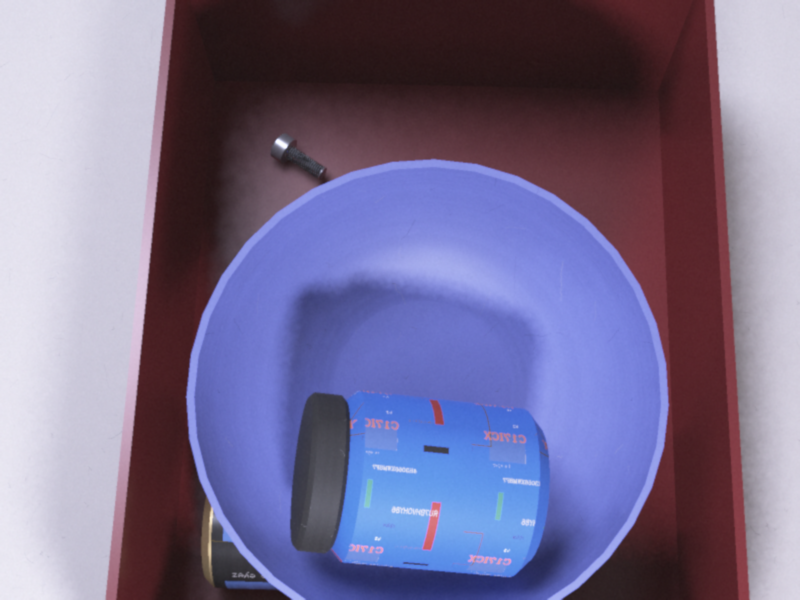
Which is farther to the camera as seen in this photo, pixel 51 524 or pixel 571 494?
pixel 51 524

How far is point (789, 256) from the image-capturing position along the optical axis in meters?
0.69

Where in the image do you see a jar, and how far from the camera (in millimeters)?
[419,483], 487 millimeters

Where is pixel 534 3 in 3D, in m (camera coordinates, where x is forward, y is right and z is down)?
(0.636, 0.067, -0.148)

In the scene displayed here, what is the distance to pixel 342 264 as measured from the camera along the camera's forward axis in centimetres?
55.3

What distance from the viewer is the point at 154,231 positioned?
22.43 inches

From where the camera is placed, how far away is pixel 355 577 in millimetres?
540

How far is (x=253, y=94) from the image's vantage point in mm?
718

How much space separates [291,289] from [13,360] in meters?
0.20

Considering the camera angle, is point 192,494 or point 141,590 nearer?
point 141,590

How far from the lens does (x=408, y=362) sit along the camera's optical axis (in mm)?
563

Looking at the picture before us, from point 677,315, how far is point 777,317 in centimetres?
6.6

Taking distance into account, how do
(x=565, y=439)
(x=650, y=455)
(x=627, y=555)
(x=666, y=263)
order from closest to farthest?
(x=650, y=455)
(x=565, y=439)
(x=627, y=555)
(x=666, y=263)

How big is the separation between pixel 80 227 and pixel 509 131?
243mm

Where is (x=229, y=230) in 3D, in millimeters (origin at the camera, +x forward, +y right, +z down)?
(691, -93, -38)

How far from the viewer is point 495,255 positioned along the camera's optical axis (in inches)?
21.81

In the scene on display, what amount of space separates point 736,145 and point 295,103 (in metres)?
0.25

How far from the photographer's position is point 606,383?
54.7 cm
